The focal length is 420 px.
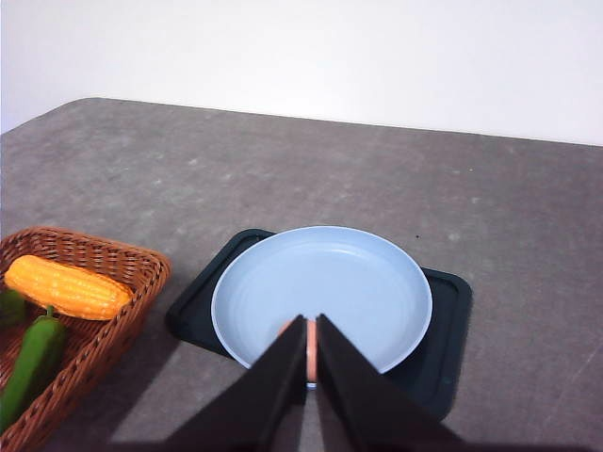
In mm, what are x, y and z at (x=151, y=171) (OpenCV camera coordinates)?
(-246, -82, 663)

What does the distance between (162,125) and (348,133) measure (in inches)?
13.81

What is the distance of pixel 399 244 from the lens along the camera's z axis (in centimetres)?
48.9

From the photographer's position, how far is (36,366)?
1.093 ft

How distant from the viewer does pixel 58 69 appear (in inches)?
36.98

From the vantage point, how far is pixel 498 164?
616 mm

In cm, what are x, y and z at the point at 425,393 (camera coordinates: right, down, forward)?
(9.1, 13.2, 33.6)

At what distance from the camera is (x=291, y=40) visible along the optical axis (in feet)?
2.375

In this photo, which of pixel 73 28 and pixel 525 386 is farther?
pixel 73 28

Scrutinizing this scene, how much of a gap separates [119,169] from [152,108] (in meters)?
0.254

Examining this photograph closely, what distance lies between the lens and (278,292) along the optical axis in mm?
425

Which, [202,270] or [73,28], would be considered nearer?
[202,270]

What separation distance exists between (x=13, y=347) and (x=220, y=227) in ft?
0.788

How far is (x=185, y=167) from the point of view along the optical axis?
2.191 ft

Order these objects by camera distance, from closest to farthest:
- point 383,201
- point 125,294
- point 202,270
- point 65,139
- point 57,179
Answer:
point 125,294 → point 202,270 → point 383,201 → point 57,179 → point 65,139

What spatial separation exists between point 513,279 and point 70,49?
0.948 metres

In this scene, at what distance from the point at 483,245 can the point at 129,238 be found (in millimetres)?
420

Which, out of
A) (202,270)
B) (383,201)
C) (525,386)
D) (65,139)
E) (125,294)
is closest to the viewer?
(525,386)

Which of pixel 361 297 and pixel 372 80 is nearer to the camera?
pixel 361 297

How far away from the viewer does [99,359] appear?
0.324m

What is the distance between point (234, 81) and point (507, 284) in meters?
0.607

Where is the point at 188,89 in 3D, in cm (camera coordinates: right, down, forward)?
(-24.1, -27.0, 85.3)

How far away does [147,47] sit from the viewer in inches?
32.75
